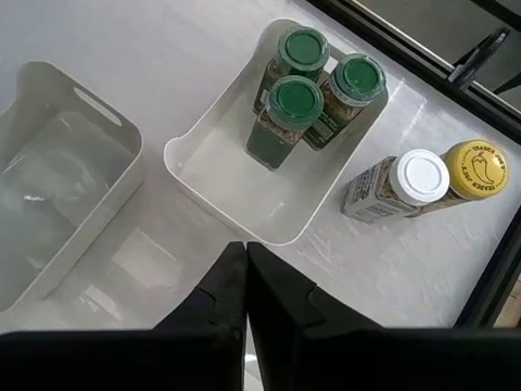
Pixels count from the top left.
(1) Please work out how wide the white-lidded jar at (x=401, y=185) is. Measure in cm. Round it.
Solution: About 5 centimetres.
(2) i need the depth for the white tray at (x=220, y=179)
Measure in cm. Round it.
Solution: That's 38 centimetres.
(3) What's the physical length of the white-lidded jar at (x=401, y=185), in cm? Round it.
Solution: Around 10 centimetres long.
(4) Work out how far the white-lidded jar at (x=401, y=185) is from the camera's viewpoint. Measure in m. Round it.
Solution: Its depth is about 0.28 metres.
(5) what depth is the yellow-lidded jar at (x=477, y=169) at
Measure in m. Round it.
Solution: Its depth is about 0.28 metres.
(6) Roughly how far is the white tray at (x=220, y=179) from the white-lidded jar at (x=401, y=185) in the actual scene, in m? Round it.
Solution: Estimated: 0.17 metres.
